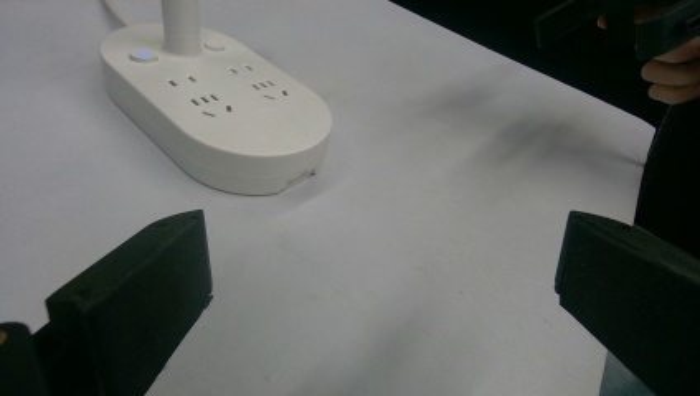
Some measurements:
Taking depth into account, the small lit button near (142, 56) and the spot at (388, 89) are 21 centimetres apart.
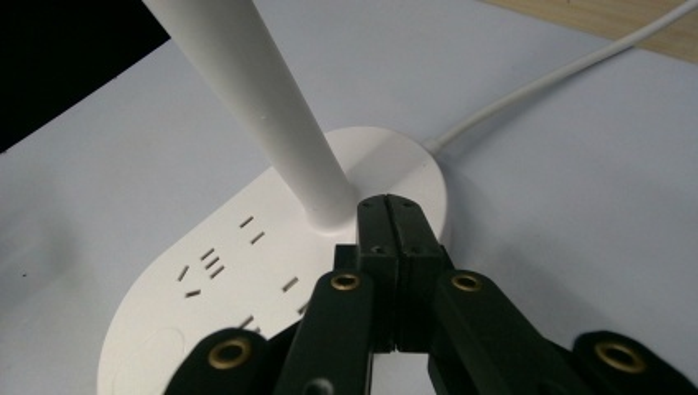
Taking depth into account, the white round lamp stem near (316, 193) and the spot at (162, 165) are 19 centimetres apart.
